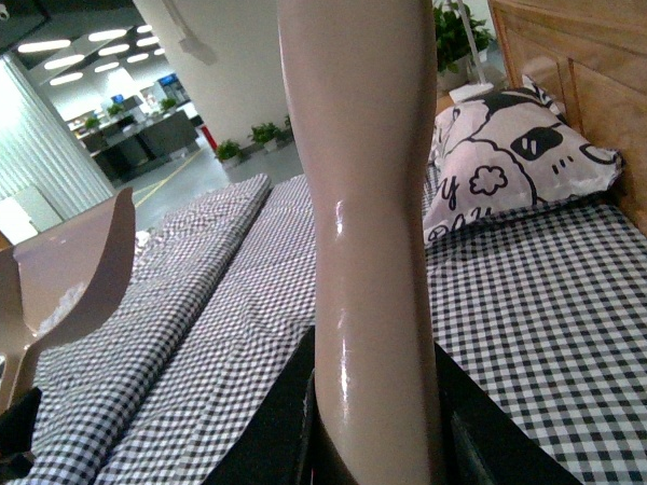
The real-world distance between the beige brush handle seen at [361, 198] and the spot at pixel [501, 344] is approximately 633 mm.
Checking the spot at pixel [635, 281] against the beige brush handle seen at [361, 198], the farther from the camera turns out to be the spot at pixel [635, 281].
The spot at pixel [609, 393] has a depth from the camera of 511 mm.
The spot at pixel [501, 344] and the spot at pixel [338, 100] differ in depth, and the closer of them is the spot at pixel [338, 100].
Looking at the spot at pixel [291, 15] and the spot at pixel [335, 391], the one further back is the spot at pixel [291, 15].
